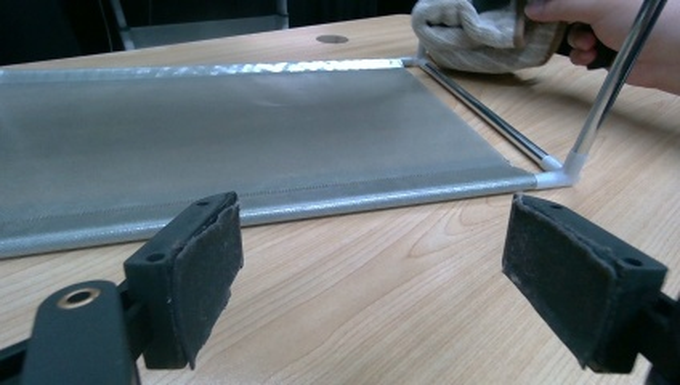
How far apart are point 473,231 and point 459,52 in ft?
0.882

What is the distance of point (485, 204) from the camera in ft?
0.759

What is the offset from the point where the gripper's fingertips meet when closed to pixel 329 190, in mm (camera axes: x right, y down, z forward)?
(-17, -9, 119)

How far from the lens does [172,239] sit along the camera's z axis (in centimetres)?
7.2

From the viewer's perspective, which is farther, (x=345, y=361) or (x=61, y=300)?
(x=345, y=361)

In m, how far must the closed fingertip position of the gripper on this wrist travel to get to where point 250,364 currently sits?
0.083

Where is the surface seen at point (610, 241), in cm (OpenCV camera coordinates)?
(5.5, 1.0, 7.0)

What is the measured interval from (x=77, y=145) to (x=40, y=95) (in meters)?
0.122

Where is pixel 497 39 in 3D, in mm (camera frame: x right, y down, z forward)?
(163, -159, 358)

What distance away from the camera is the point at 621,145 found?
30.5 centimetres

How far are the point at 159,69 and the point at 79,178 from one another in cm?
19.9

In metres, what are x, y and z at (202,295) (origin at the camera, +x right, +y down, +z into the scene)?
(-0.030, 0.023, 0.077)

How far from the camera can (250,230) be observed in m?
0.204

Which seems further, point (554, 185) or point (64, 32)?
point (64, 32)

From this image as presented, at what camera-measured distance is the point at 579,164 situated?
240 mm

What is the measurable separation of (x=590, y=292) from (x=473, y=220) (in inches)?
6.07

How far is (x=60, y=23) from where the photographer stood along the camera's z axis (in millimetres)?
1180

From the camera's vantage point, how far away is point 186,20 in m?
1.673

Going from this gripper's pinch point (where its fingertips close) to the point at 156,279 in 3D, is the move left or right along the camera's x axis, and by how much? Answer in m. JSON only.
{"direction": "left", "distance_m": 0.044}

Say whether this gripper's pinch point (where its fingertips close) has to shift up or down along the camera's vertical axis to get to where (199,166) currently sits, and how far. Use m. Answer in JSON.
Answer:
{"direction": "up", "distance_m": 0.027}

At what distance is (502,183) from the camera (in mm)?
240

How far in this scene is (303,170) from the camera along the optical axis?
0.819 feet

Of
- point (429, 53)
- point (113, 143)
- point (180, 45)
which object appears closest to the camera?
point (113, 143)

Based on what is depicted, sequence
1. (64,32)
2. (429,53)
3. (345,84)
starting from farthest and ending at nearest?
(64,32)
(429,53)
(345,84)

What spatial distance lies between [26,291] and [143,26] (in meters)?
1.729

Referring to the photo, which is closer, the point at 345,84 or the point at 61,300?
the point at 61,300

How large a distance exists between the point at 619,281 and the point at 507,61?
1.259ft
